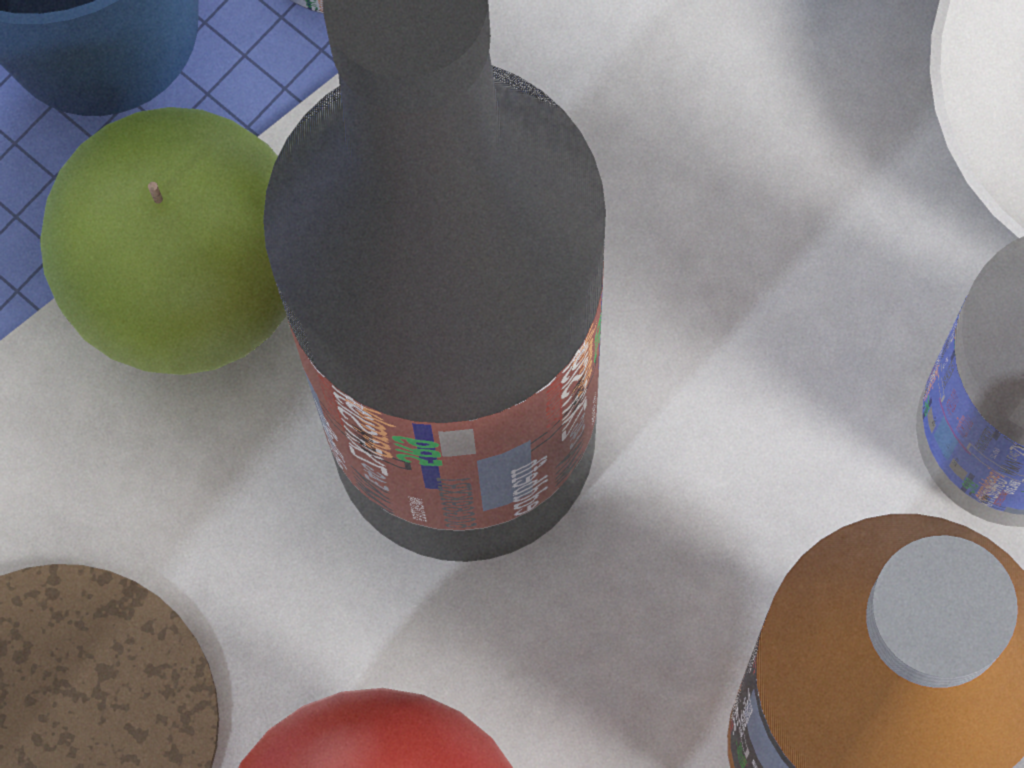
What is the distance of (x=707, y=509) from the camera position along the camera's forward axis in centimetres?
76.6

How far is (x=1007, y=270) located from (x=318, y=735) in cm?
21.0

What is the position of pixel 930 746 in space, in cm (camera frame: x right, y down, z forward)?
(9.2, 8.0, 59.1)

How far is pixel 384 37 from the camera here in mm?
482

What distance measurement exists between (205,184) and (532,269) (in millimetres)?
180

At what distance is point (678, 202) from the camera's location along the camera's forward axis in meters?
0.792

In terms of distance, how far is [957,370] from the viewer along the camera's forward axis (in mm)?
694

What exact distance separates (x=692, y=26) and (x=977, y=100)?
88 millimetres

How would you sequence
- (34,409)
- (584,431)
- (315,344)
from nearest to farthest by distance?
(315,344), (584,431), (34,409)

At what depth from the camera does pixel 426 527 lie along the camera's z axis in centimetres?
72.6

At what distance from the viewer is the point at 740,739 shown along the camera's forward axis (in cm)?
69.9

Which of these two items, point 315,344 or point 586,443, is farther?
point 586,443

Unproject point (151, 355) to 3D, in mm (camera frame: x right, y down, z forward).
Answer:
(-99, -8, 737)

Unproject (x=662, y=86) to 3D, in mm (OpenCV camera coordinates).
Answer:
(45, -89, 802)

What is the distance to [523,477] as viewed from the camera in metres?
0.687

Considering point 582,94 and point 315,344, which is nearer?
point 315,344

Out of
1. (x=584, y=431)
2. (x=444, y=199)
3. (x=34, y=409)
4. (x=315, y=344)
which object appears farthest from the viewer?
(x=34, y=409)

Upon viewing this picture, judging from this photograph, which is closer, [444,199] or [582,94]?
[444,199]

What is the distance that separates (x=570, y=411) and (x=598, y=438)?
0.108 metres

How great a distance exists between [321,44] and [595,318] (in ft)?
0.711

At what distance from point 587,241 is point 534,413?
2.54 inches

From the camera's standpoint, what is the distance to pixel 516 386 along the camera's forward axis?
60.6cm

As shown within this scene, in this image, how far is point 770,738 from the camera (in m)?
0.636
